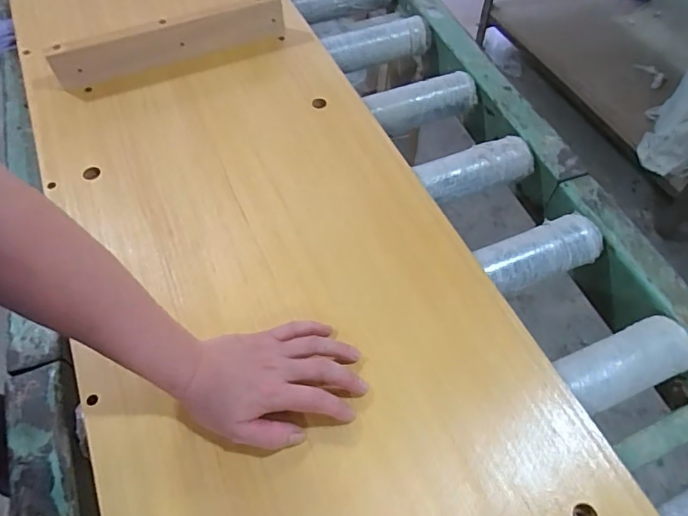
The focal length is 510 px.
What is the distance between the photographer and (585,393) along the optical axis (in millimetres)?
504

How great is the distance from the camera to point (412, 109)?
73.0cm

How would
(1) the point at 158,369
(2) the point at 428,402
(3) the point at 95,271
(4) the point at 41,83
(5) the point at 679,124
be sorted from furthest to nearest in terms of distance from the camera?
(5) the point at 679,124 > (4) the point at 41,83 > (2) the point at 428,402 > (1) the point at 158,369 > (3) the point at 95,271

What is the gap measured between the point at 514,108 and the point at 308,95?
296 mm

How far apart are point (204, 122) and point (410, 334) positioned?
0.370 metres

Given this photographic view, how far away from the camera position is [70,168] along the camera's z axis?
0.601 metres

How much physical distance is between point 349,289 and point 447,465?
18.7cm

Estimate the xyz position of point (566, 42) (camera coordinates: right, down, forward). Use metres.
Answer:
(0.758, -0.733, 1.666)

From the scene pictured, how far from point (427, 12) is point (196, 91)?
16.84 inches

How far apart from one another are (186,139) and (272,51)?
20.3 centimetres

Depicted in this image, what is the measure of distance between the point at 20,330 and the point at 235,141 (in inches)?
12.12

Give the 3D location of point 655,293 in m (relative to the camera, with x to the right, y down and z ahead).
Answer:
(0.346, 0.039, 0.553)

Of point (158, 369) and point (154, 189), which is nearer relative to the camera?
point (158, 369)

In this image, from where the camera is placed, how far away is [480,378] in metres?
0.479

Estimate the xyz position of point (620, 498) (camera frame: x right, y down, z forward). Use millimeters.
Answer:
(224, 194, 414)

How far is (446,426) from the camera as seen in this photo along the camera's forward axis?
1.493 ft

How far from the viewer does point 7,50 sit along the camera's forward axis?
2.433 ft

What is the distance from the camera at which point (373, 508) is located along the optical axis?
0.421m

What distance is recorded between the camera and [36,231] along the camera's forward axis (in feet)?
1.040

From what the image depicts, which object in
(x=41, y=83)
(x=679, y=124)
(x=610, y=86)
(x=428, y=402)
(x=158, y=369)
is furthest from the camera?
(x=610, y=86)

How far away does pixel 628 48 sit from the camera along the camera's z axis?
1.631m

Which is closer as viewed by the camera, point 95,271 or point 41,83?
point 95,271

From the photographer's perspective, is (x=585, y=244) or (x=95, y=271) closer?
(x=95, y=271)
